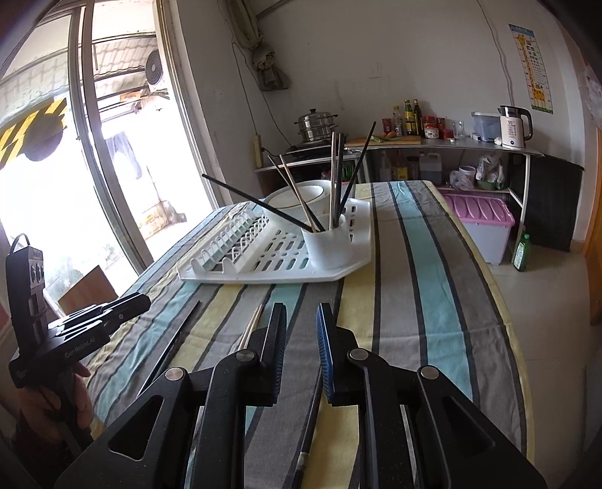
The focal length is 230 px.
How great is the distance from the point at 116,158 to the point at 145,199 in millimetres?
1044

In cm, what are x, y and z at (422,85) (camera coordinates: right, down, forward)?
(81.9, -111.0, 107.3)

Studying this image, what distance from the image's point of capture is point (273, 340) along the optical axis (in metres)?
0.089

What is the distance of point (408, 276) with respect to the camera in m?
0.293

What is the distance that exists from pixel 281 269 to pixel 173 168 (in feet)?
9.920

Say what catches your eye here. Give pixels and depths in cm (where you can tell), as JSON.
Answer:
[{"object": "white bowl", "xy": [282, 199], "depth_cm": 49.1}, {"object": "white drying rack", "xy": [271, 260], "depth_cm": 40.7}, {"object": "kettle", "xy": [514, 126]}, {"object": "white utensil cup", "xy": [328, 246], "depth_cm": 31.5}, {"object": "pink-lidded box", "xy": [480, 222], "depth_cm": 97.7}]

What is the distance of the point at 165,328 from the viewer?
317 millimetres

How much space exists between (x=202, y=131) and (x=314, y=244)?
4.161 ft

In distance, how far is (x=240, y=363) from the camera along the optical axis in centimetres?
7.2

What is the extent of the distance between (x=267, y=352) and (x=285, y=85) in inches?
76.15

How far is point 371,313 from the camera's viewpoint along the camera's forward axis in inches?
10.21

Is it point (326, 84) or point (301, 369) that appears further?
point (326, 84)

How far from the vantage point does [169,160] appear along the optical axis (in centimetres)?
255.7

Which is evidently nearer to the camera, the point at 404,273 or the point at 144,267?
the point at 404,273

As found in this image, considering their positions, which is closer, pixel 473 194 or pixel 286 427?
pixel 286 427

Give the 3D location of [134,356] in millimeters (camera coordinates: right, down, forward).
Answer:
(-258, 164, 268)

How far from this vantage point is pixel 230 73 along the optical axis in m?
1.163

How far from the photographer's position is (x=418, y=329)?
22.0cm
